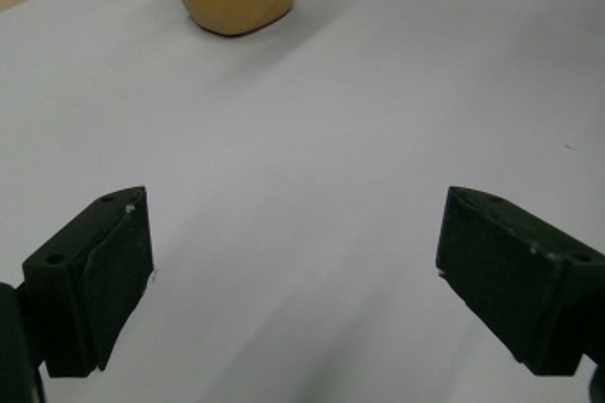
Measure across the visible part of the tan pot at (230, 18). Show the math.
Real size ≈ 6.0 cm
Edge pixels: (192, 18), (279, 18)
Size in pixels = 279 − 192 = 87 px
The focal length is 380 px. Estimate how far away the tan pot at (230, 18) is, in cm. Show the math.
Depth = focal length × real size ÷ size in pixels = 380 × 6.0 ÷ 87 = 26.2 cm
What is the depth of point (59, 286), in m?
0.066
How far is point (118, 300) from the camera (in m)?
0.081
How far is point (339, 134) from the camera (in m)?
0.203
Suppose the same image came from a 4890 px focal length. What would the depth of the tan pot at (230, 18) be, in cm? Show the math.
Depth = focal length × real size ÷ size in pixels = 4890 × 6.0 ÷ 87 = 337.2 cm
